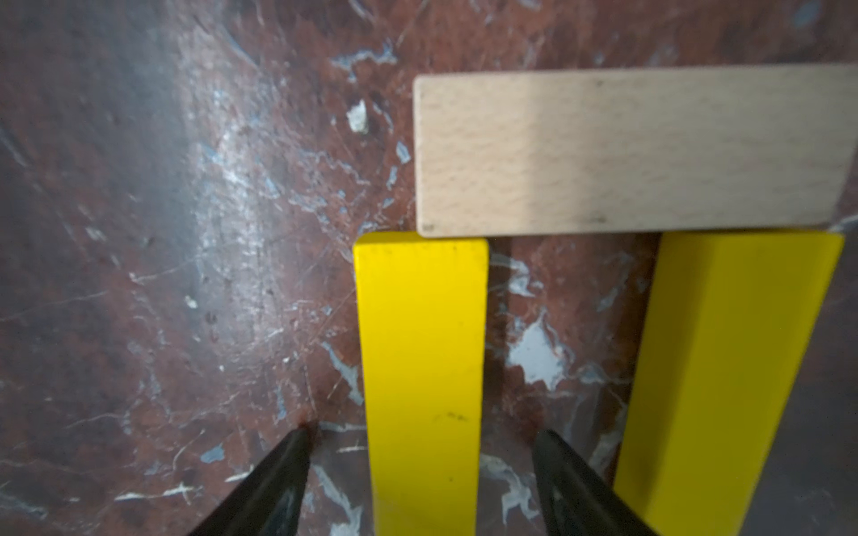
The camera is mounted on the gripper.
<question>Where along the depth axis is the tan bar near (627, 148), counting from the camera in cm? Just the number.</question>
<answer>6.0</answer>
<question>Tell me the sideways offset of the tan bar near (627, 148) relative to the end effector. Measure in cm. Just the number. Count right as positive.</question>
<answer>4.0</answer>
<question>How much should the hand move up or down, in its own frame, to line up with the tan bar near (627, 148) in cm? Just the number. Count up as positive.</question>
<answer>8.1</answer>
